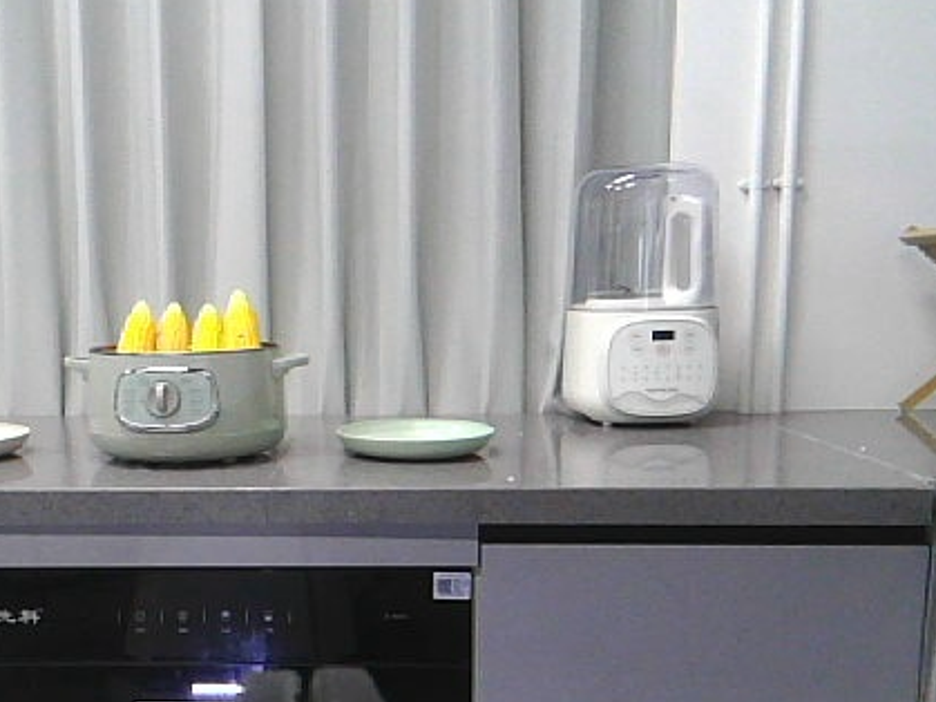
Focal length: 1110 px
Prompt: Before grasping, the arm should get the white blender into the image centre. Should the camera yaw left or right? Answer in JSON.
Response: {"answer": "right"}

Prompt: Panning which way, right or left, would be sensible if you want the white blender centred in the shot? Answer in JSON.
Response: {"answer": "right"}

